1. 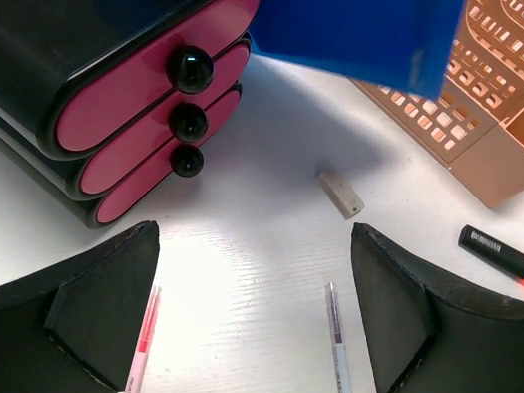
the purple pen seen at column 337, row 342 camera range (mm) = 343
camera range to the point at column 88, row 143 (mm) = 239
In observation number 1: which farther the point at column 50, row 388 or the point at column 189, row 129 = point at column 189, row 129
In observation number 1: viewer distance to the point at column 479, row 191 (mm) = 435
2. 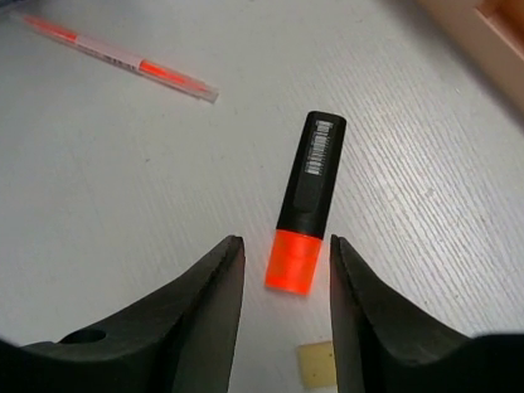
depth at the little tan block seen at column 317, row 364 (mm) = 266
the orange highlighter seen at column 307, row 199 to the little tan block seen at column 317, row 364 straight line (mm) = 90
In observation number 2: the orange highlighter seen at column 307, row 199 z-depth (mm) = 276
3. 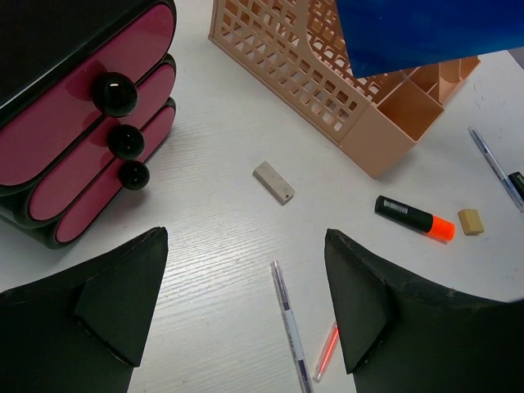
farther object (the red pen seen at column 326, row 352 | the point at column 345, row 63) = point at column 345, row 63
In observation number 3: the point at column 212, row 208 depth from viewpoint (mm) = 367
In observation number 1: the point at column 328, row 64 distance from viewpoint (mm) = 343
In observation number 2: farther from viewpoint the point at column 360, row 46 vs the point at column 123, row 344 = point at column 360, row 46
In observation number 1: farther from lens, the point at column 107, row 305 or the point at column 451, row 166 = point at column 451, row 166
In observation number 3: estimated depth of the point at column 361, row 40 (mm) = 384
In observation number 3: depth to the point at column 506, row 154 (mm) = 521
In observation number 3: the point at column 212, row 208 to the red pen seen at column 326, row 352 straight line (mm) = 194
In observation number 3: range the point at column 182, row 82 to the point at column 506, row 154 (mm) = 524
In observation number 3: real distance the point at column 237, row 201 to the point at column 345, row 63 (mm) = 262
